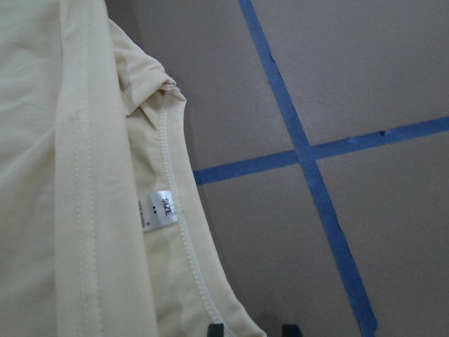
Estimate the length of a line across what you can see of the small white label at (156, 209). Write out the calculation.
Real span ~ 2.1 cm
Edges: (153, 192), (160, 228)
Span in the image = sqrt((160 - 153)**2 + (228 - 192)**2) = 37 px
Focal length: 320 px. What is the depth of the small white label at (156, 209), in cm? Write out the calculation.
Distance = focal length * real span / span in the image = 320 * 2.1 / 37 = 18.2 cm
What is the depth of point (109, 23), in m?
0.250
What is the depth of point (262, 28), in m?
0.252
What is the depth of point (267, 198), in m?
0.190
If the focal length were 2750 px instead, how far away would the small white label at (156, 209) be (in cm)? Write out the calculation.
Distance = focal length * real span / span in the image = 2750 * 2.1 / 37 = 156.1 cm
